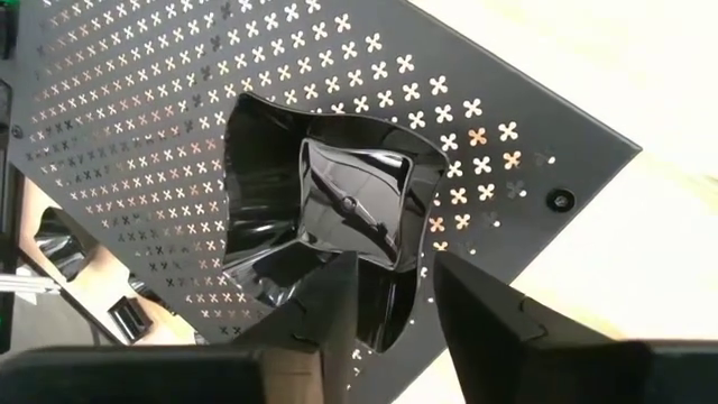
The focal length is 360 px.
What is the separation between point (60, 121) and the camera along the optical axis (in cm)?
23.5

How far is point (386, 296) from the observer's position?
16.4 centimetres

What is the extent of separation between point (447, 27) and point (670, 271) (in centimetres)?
25.3

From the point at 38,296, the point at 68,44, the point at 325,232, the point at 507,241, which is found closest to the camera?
the point at 507,241

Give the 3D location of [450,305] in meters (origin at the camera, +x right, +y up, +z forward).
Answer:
(0.021, -0.026, 0.090)

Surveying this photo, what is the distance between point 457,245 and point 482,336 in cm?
8.5

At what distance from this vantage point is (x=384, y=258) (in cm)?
16.6

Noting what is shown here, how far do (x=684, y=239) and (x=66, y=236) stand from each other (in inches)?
26.88

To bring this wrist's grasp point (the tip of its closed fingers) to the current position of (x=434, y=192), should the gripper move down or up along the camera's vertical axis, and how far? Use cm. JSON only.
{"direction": "up", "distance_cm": 2.2}

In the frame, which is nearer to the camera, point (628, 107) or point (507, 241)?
point (507, 241)

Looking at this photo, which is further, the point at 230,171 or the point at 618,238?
the point at 618,238

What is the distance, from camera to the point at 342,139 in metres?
0.158

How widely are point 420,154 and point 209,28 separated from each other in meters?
0.119

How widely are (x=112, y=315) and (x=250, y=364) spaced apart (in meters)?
0.625

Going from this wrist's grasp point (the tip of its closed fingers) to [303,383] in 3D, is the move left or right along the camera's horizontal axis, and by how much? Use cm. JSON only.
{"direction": "left", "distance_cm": 1.9}

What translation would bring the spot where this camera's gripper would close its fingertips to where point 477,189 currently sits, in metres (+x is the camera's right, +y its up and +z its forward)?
(0.034, 0.024, 0.036)

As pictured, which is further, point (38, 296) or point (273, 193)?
point (38, 296)

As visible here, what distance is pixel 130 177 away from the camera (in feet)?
0.735

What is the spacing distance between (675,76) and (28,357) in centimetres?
31.6

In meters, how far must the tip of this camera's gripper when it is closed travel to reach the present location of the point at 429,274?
0.059

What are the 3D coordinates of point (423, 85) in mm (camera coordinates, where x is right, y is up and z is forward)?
(22, 45, 142)

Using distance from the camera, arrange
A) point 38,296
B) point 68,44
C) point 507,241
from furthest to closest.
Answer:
point 38,296 > point 68,44 > point 507,241

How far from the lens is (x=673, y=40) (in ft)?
0.741

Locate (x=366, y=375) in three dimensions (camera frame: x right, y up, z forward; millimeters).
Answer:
(0, -92, 193)

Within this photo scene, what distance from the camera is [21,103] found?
0.245 m

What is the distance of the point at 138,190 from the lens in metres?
0.224

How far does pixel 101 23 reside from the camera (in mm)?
199
